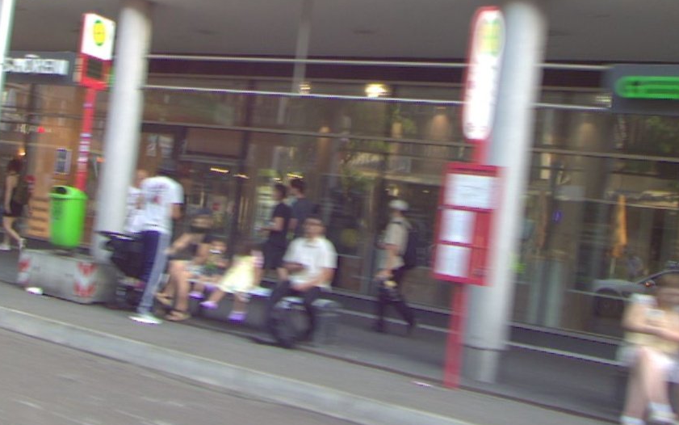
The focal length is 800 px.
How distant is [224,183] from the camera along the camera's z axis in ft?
44.8

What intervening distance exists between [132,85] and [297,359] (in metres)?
4.51

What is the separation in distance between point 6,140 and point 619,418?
19.9 meters

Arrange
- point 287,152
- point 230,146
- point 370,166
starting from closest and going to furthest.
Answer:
point 287,152
point 370,166
point 230,146

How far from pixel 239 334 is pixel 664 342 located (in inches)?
174

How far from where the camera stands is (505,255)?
8.09m

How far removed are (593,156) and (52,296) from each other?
7237 mm

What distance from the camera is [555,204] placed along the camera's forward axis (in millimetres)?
11061

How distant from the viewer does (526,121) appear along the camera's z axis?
8.14 meters

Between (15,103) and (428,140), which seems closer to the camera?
(428,140)

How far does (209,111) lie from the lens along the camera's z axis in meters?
15.7

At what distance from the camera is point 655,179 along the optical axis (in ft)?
53.7

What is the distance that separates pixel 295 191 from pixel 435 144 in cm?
217

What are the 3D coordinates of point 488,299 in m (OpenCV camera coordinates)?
(1.47, 0.83, 8.09)

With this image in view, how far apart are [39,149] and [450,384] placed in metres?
11.1

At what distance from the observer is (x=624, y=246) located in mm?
10822

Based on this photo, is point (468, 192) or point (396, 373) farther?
point (396, 373)

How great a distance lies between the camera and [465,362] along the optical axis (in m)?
8.13

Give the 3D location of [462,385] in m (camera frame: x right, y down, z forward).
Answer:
(1.19, 1.62, 7.90)

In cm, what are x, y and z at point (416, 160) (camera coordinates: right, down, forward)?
(133, -88, 1420)

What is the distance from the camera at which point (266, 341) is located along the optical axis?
836 centimetres

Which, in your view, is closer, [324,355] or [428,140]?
[324,355]

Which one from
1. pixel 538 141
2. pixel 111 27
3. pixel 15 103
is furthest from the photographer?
pixel 15 103
